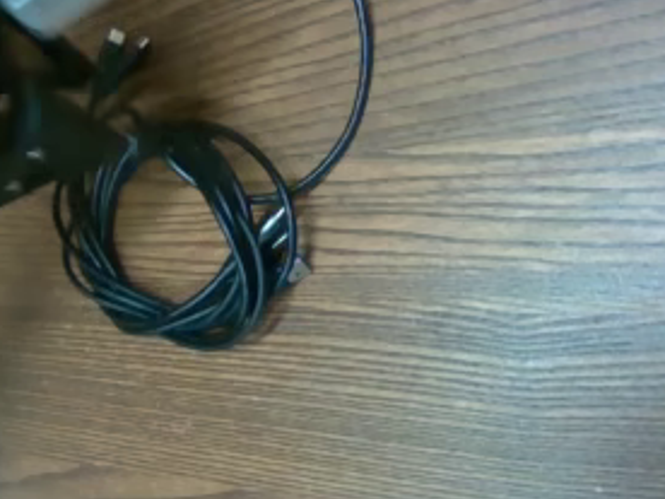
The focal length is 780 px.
Input: Which sits further from the lens, the point at (x=639, y=87) or the point at (x=15, y=232)?
Output: The point at (x=15, y=232).
Input: The point at (x=545, y=312) — depth?
Output: 0.33 m.
Input: How far away from the viewer does the point at (x=543, y=418) sit?
Output: 0.33 m.
Input: What depth would a depth sensor at the camera report for the point at (x=473, y=3)?
Output: 0.35 m.
Input: distance from the point at (x=473, y=3) to the point at (x=543, y=418)?
Output: 0.18 m.
Input: Depth reading at the point at (x=415, y=338)?
Output: 0.35 m.
